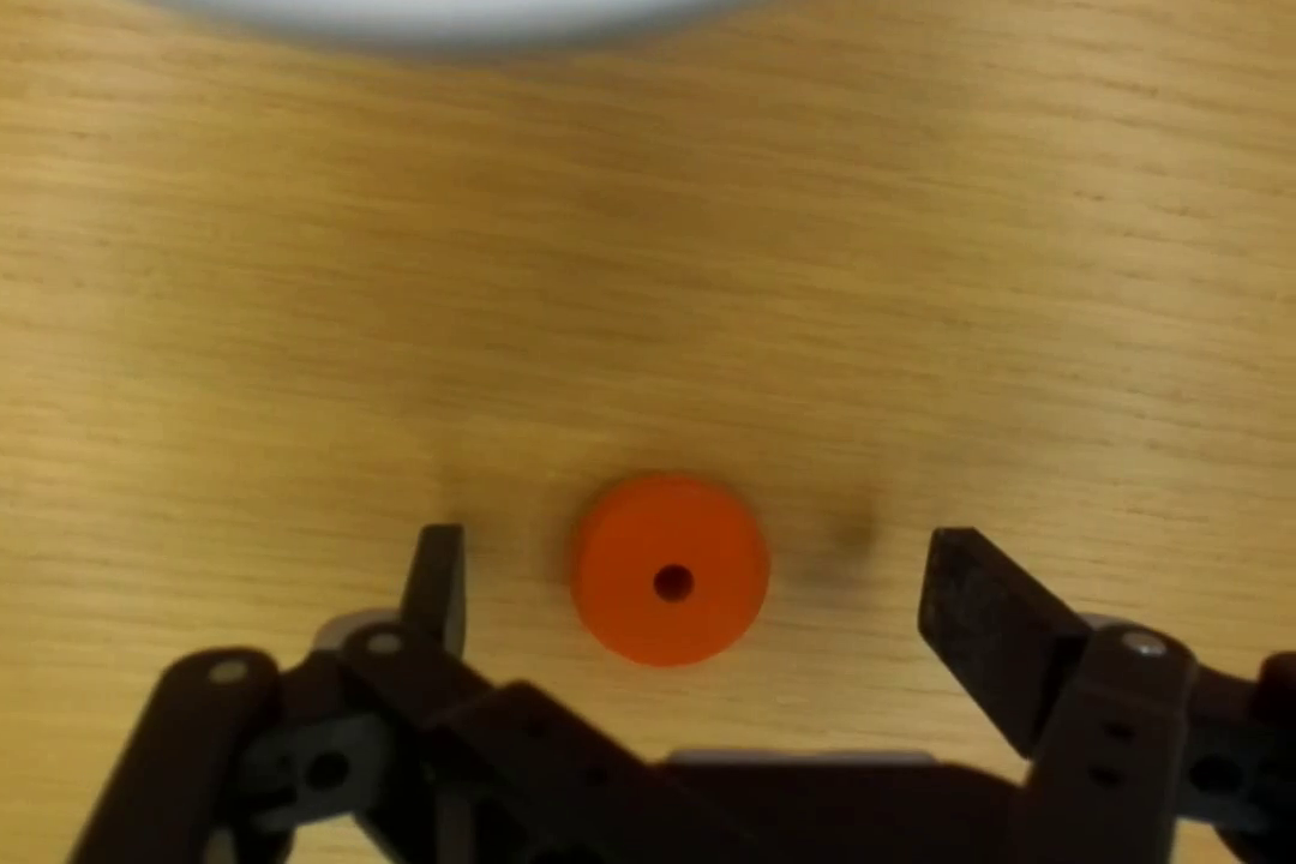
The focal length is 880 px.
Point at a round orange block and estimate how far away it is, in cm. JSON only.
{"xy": [669, 580], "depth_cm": 16.6}
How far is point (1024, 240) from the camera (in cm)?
15.6
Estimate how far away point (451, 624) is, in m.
0.14
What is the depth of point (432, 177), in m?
0.15
